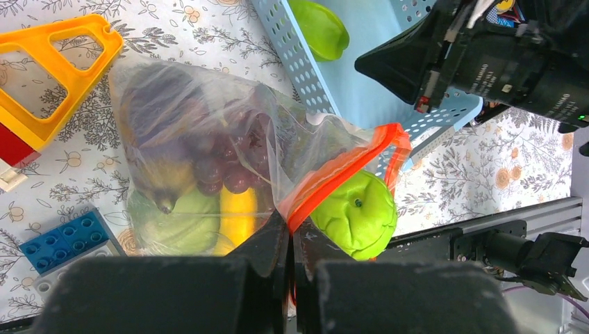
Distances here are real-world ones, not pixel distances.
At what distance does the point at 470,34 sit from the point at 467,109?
200mm

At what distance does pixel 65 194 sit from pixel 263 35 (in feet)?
0.894

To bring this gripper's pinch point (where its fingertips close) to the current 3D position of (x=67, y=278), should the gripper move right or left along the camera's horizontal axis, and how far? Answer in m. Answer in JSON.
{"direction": "left", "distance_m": 0.023}

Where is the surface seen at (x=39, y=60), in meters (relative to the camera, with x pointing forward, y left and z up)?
(0.253, 0.220, 0.094)

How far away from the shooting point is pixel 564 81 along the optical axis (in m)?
0.216

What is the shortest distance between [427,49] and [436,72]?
22 millimetres

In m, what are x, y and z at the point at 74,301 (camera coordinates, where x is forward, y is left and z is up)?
(0.031, 0.023, -0.014)

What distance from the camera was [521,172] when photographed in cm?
57.8

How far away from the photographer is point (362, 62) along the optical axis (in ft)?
1.044

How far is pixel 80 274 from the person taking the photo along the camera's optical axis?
33mm

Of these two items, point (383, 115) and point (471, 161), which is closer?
point (383, 115)

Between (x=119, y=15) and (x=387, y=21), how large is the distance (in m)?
0.337

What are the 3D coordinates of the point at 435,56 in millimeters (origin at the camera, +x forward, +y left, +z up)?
(252, -118, 96)

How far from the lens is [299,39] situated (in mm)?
292

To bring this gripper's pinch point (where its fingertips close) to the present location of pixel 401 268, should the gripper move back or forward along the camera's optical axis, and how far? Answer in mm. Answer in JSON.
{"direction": "back", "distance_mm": 116}

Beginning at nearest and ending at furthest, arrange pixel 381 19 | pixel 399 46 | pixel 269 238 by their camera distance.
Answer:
pixel 269 238 → pixel 399 46 → pixel 381 19

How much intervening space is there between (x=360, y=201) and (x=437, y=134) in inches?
9.69

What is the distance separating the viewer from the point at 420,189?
1.564 ft

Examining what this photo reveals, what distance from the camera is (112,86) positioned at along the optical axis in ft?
0.965

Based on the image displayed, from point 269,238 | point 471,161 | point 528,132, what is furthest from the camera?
point 528,132

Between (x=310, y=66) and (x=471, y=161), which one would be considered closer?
(x=310, y=66)

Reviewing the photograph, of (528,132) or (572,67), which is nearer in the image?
(572,67)

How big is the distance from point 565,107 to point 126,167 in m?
0.394

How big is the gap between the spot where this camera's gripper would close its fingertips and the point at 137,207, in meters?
0.219

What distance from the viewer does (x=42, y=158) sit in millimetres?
283

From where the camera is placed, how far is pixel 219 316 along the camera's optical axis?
0.100ft

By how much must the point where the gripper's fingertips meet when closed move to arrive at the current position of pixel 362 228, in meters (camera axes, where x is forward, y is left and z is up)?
(0.022, -0.040, -0.015)
